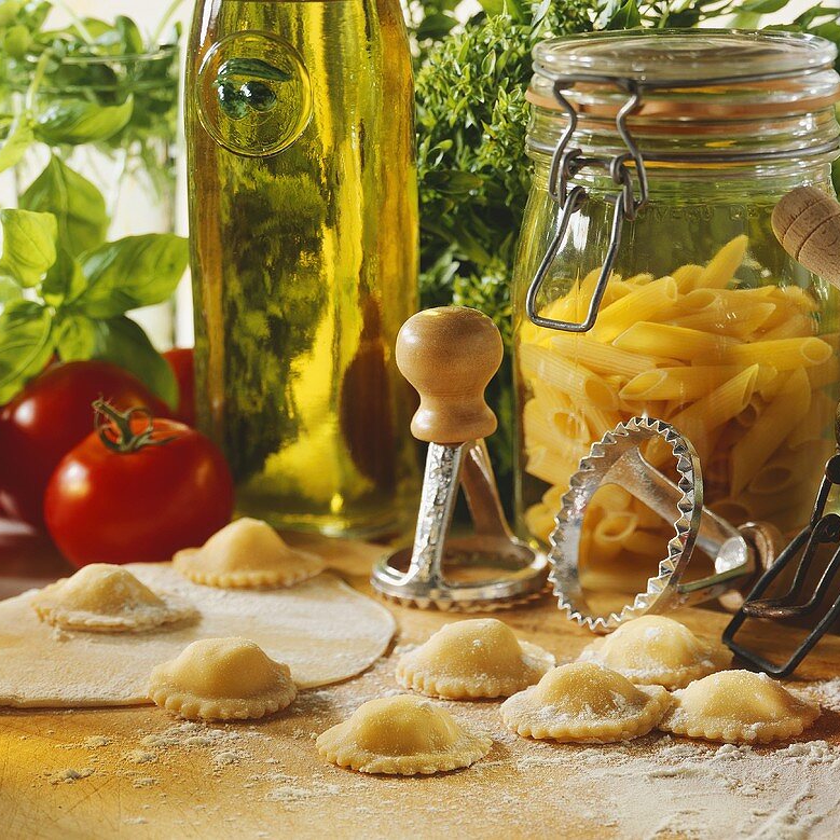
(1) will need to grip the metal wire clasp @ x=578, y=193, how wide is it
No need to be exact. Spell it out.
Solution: thirty-three millimetres
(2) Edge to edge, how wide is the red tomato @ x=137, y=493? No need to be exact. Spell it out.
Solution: seventy-one millimetres
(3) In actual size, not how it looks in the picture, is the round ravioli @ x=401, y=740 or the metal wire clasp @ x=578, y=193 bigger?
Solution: the metal wire clasp
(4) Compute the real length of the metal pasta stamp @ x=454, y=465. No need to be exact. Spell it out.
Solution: one hundred eight millimetres
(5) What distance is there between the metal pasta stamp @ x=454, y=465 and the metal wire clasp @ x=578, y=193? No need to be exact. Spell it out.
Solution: one hundred nine millimetres
